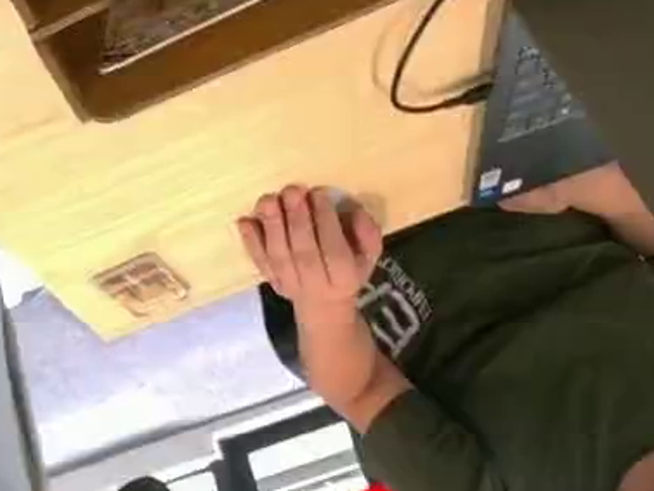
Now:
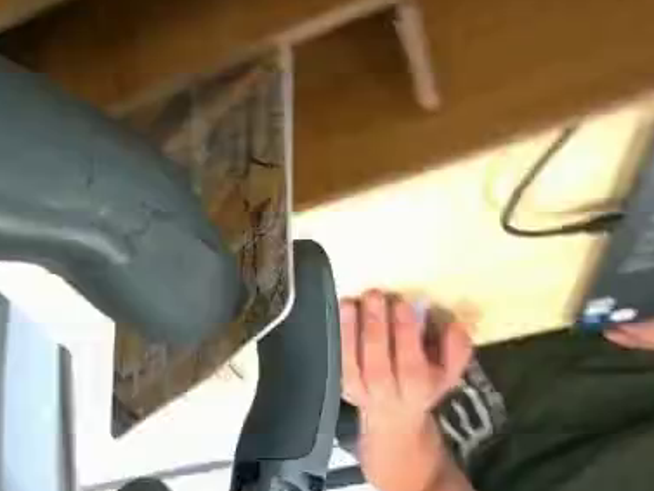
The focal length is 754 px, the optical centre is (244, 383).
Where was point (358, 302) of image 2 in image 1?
[278, 197]
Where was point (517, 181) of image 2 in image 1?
[399, 57]
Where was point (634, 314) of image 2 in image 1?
[520, 185]
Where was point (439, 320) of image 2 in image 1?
[351, 209]
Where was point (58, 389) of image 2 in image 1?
[6, 364]
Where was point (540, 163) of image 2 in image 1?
[416, 35]
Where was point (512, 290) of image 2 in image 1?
[412, 172]
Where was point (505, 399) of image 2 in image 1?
[427, 295]
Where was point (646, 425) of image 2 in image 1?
[553, 301]
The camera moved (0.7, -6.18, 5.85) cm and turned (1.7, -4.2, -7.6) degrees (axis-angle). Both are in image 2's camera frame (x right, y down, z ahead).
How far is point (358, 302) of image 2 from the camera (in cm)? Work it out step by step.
In image 1: (278, 197)
Lens distortion: small
With the camera's turn undone = (278, 197) rotated by (-1.7, 4.2, 7.6) degrees = (356, 229)
Disparity in y = 229 − 302 = -73 px
Pixels from centre = 229 − 383 = -154 px
Depth = (focal length × move down − pixels from centre × move ahead) / disparity = (754 × (-6.18) − (-154) × 5.85) / (-73) = (-4659.72 − (-900.9)) / (-73) = -3758.82 / (-73) = 51.5 cm
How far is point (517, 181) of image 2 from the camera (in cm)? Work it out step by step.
In image 1: (399, 57)
Lens distortion: small
With the camera's turn undone = (399, 57) rotated by (-1.7, 4.2, 7.6) degrees = (496, 104)
Disparity in y = 104 − 181 = -77 px
Pixels from centre = 104 − 383 = -279 px
Depth = (focal length × move down − pixels from centre × move ahead) / disparity = (754 × (-6.18) − (-279) × 5.85) / (-77) = (-4659.72 − (-1632.15)) / (-77) = -3027.57 / (-77) = 39.3 cm
